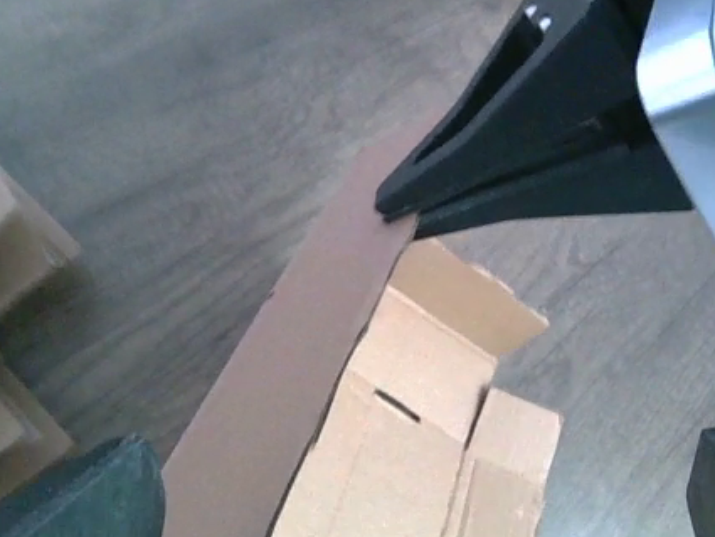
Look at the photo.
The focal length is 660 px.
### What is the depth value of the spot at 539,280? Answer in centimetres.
41.4 centimetres

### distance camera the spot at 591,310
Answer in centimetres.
41.2 centimetres

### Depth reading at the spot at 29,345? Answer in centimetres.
34.4 centimetres

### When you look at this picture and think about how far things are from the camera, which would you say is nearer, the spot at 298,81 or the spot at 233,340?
the spot at 233,340

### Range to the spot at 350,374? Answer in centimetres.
35.5 centimetres

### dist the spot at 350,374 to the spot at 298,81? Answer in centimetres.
20.5 centimetres

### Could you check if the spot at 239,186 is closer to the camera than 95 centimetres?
yes

